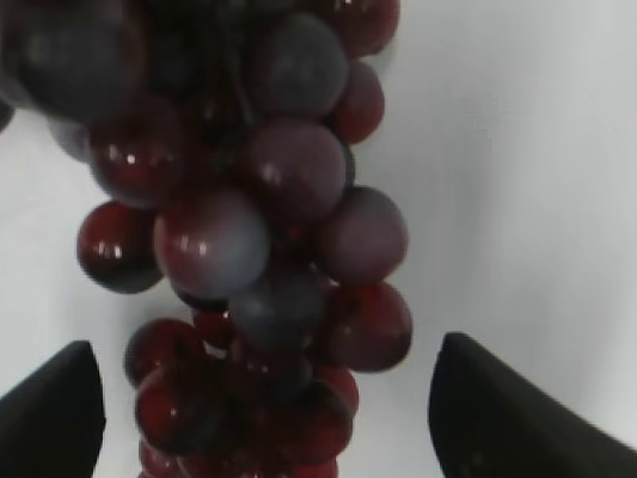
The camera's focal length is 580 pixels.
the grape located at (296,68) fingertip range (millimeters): 63
